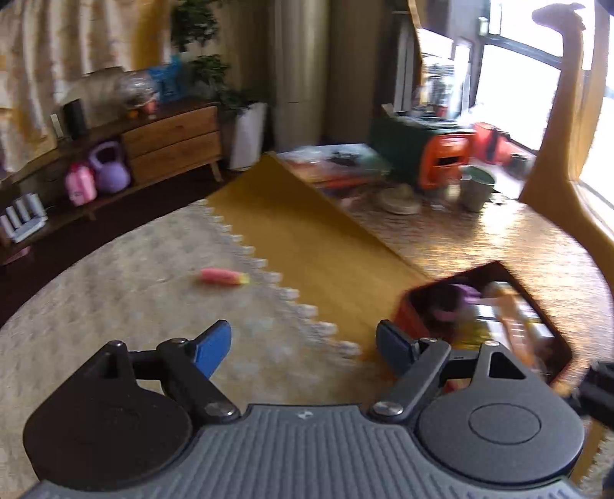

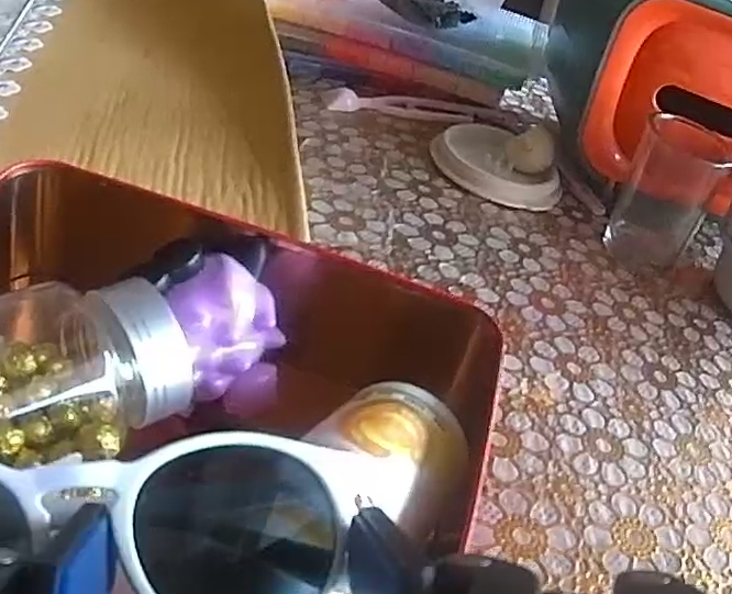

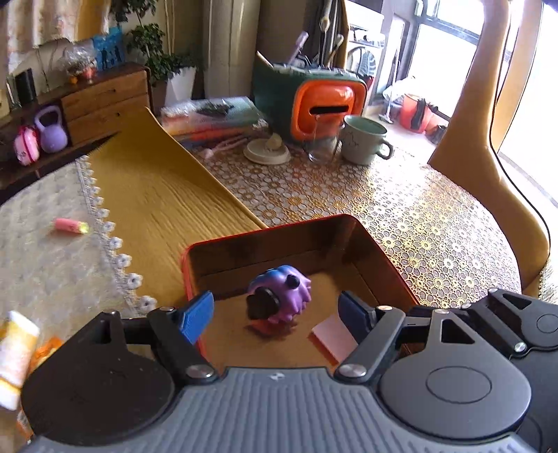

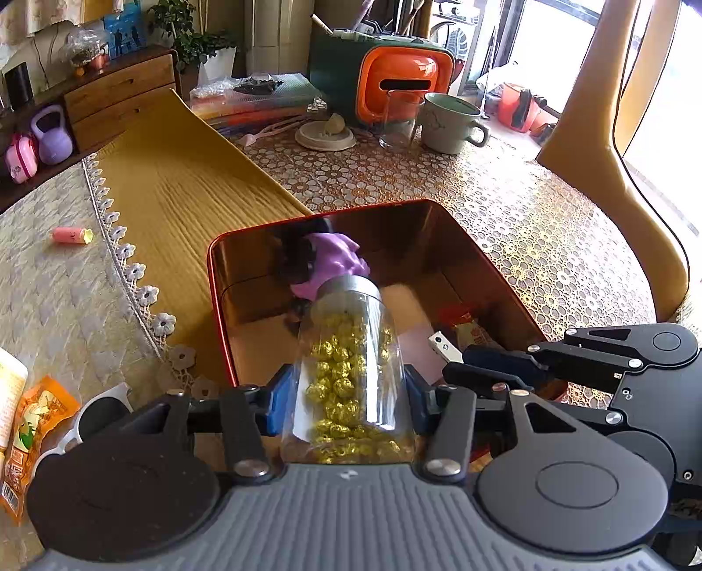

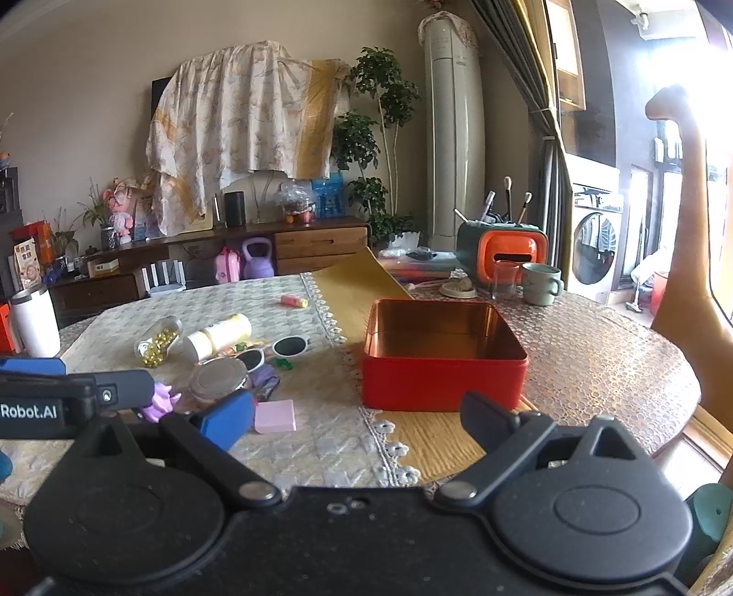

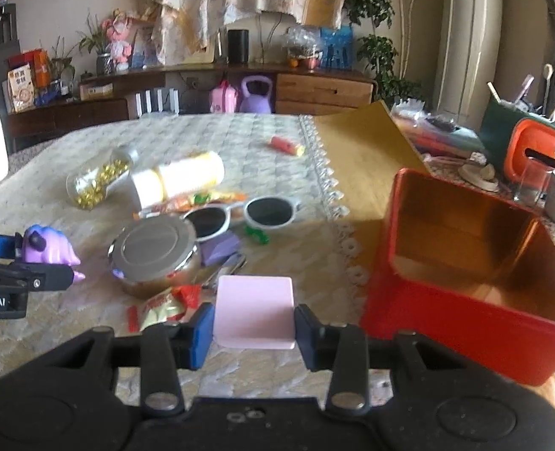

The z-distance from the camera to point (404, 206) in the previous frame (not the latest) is 80 inches.
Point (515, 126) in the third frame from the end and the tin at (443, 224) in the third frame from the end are 97 inches apart.
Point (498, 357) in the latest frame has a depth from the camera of 7 inches.
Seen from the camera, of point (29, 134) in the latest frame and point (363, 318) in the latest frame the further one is point (29, 134) in the latest frame.
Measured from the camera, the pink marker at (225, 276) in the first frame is 15 inches away.
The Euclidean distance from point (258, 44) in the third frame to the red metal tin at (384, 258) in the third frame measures 68 inches.
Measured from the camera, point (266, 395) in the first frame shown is 11 inches away.
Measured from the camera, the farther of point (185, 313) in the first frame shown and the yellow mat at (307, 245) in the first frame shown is the yellow mat at (307, 245) in the first frame shown.
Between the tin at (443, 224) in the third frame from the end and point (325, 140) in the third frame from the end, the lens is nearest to the tin at (443, 224) in the third frame from the end.
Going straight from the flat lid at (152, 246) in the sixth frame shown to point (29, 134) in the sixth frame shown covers 89 inches.
